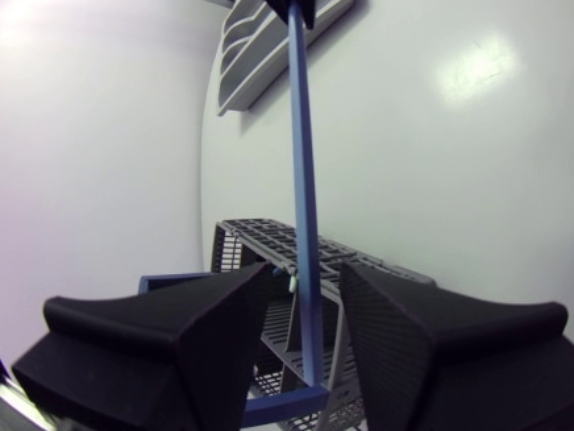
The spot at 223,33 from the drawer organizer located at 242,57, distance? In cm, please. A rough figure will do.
18cm
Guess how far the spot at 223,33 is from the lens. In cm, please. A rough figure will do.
60cm
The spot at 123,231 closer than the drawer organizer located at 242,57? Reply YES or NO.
NO
